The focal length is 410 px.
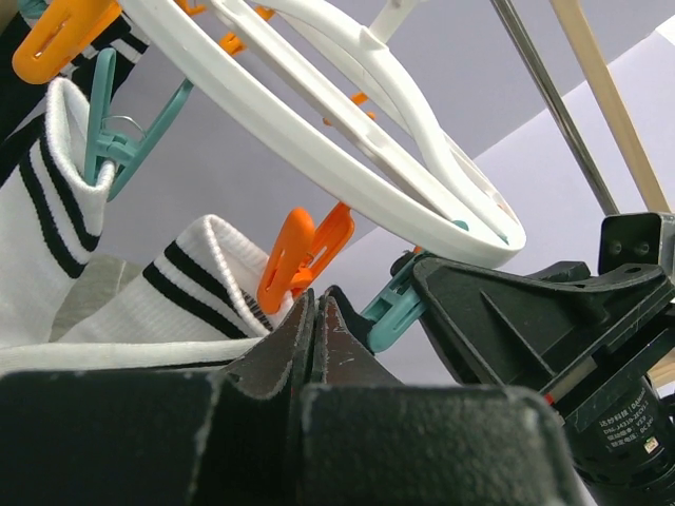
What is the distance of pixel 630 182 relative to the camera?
631mm

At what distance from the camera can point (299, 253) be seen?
6.92 inches

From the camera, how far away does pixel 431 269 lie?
0.616 ft

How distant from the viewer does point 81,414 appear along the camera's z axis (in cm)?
3.2

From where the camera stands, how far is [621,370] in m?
0.186

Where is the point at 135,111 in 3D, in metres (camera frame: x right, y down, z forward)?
(-0.238, -0.172, 0.487)

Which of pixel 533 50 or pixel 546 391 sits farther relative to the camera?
pixel 533 50

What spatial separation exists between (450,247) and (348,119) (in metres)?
0.086

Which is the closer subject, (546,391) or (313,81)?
(546,391)

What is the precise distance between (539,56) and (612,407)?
0.734ft

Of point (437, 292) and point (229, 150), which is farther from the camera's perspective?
point (229, 150)

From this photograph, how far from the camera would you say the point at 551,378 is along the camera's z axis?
0.183 metres

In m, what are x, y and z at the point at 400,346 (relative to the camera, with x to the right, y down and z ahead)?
(0.117, 0.165, 0.753)

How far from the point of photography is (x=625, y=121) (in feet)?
0.964

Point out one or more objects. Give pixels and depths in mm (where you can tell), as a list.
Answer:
- hanger (316, 158)
- orange clip (301, 258): 178 mm

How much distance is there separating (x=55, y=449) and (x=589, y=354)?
0.680 feet

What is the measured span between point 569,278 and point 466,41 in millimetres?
500

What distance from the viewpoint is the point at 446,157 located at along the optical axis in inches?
11.08
